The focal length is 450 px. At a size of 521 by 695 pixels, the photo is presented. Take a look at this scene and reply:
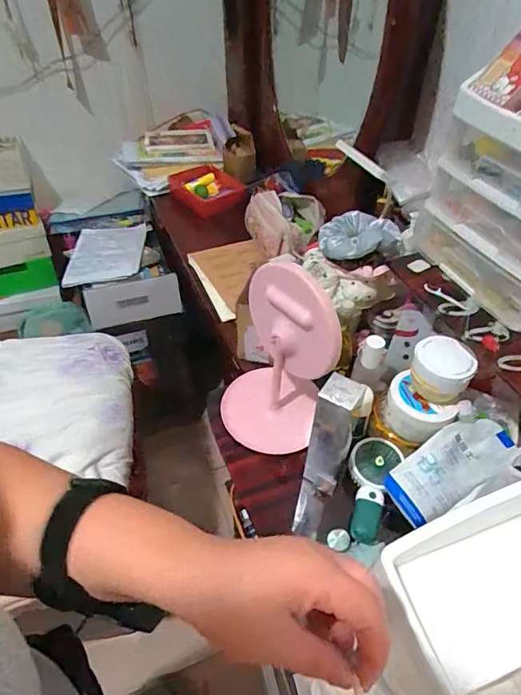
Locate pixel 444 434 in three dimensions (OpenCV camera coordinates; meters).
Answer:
(0.251, 0.119, 0.611)

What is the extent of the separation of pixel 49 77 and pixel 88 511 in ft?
4.815

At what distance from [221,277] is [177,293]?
19.1 cm

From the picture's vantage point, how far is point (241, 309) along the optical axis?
753mm

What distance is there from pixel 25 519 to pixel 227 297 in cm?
81.3

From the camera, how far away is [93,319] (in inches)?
46.79

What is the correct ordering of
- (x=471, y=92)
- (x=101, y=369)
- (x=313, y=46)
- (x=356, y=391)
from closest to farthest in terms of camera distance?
1. (x=356, y=391)
2. (x=471, y=92)
3. (x=101, y=369)
4. (x=313, y=46)

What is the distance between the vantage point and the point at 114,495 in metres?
0.299

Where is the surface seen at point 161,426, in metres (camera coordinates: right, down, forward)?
(-0.316, 0.252, 1.435)

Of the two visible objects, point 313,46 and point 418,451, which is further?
point 313,46

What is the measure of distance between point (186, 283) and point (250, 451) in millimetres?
583

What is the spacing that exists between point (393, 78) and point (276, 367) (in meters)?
0.534

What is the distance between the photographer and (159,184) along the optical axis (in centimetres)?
125.0

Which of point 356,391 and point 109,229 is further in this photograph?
point 109,229

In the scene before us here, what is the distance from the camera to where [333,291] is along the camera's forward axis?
73.1 cm

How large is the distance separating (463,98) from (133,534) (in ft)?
2.030

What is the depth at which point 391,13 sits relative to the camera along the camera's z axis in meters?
0.669

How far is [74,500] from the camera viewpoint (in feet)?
0.952

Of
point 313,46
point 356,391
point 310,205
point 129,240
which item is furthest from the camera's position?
point 313,46

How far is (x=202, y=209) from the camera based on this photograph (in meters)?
1.319

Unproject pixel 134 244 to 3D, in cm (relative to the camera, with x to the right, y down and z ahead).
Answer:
(-36.9, -30.1, 131.8)

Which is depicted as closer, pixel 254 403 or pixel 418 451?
pixel 418 451

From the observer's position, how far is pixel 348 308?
725 mm
